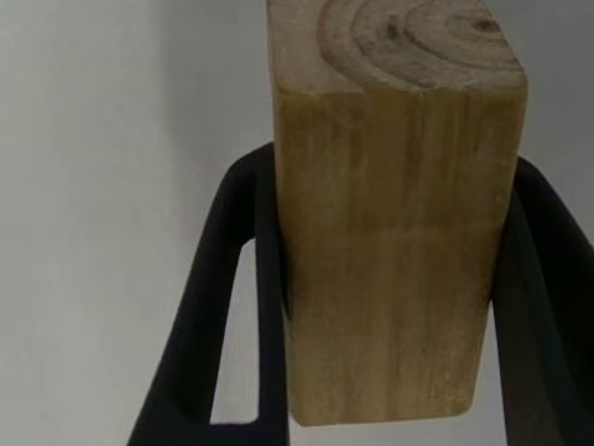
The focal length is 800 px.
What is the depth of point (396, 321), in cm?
10.9
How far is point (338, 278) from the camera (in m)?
0.10
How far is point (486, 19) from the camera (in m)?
0.10
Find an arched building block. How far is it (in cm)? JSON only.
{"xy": [392, 208], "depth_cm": 9.8}
